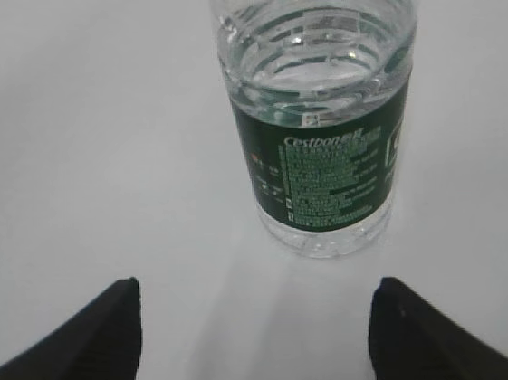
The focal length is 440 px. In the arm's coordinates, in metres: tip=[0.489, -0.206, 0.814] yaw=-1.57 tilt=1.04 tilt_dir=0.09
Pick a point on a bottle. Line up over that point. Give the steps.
Bottle: pixel (318, 70)
Going straight down, the gripper lands at: (272, 356)
Offset right in the image ~ 0.023 m
Offset up in the image ~ 0.053 m
Image right, in the arm's axes = (cos(yaw), sin(yaw)) = (cos(-1.57), sin(-1.57)) = (0.001, -1.000)
Image up, in the arm's axes = (-sin(yaw), cos(yaw)) = (1.000, 0.001)
Move = offset right * image right + offset up * image up = 0.023 * (0.001, -1.000) + 0.053 * (1.000, 0.001) = (0.053, -0.023) m
Target = tip + move = (0.489, -0.206) + (0.053, -0.023) = (0.542, -0.229) m
Distance to move = sqrt(0.053**2 + (-0.023)**2) = 0.058 m
Already lined up (within 0.02 m)? 0.058 >= 0.02, so no
